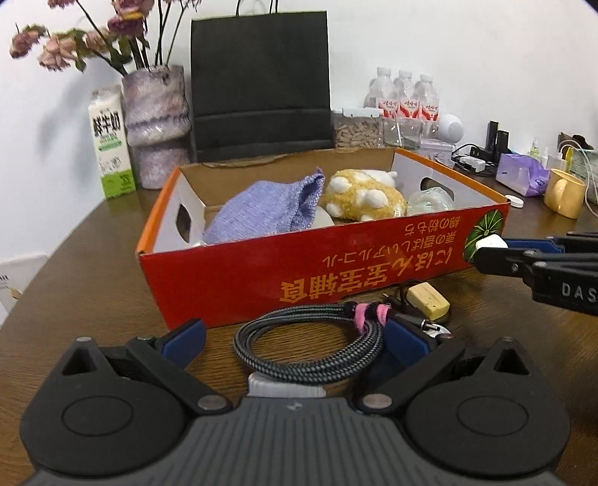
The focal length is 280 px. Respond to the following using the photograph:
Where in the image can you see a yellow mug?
(563,192)

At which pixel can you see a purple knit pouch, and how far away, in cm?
(268, 209), 25.9 cm

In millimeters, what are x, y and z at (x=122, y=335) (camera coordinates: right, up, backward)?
(-144, -74, -188)

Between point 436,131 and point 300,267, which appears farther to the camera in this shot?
point 436,131

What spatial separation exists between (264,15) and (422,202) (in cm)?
44.2

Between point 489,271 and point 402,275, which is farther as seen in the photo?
point 402,275

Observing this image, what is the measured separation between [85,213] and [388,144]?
772 mm

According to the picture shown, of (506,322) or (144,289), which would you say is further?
(144,289)

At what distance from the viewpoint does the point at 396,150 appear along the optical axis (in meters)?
0.416

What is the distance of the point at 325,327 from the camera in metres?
0.198

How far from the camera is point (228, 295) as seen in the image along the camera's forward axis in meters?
0.184

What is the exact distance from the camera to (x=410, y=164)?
1.271 feet

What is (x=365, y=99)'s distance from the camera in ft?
1.980

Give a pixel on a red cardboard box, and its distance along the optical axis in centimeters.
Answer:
(336, 262), 19.4 centimeters

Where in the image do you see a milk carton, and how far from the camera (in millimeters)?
(111, 149), 457 millimeters

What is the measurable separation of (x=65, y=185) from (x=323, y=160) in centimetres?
66.9

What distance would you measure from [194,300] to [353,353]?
11.1 cm

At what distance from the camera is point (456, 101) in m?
0.636

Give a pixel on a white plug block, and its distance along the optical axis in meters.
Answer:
[283, 387], 0.116 meters

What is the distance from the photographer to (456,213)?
0.670ft

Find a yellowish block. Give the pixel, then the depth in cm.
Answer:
(428, 302), 19.8 cm

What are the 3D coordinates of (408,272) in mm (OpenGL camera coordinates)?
(92, -24, -223)

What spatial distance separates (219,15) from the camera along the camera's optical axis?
1.456 ft
